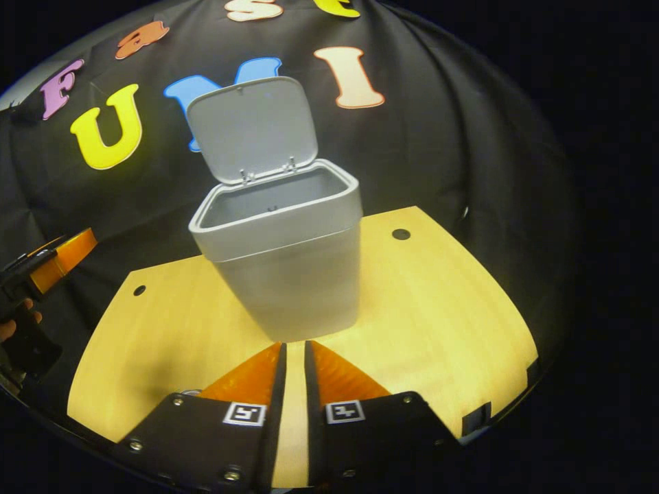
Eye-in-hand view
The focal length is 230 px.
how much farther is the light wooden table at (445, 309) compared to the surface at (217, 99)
About 15.5 cm
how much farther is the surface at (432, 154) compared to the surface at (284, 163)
About 30.7 cm
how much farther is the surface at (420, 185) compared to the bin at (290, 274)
About 48.6 cm
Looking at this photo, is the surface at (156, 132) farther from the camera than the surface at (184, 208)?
No
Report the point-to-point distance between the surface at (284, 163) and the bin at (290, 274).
About 23.7 cm
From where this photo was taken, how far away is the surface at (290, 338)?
About 35.7 cm
